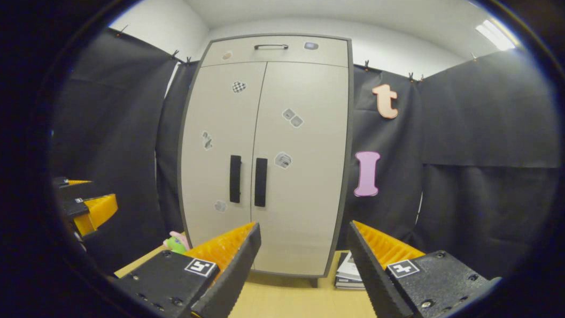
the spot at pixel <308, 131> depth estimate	0.453 m
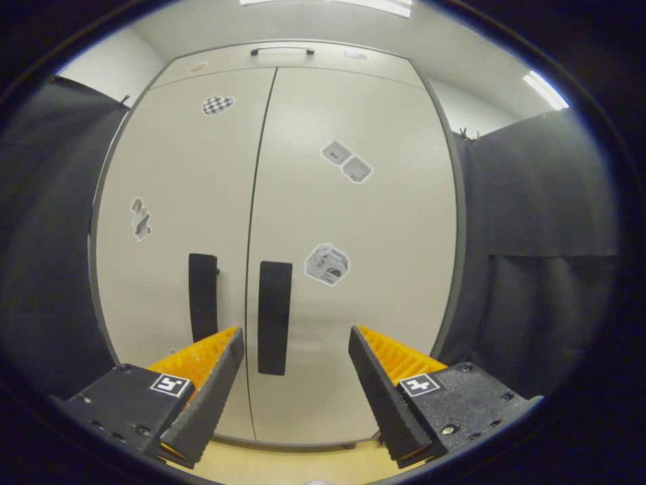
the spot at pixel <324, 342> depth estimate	0.227 m
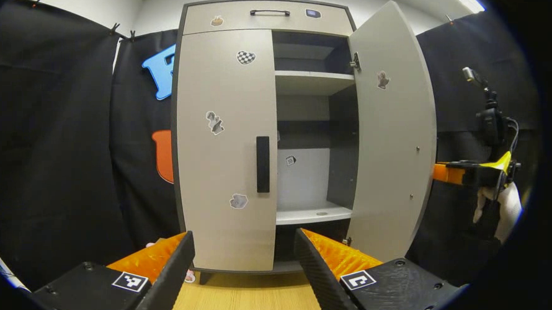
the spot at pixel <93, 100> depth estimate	0.622 m
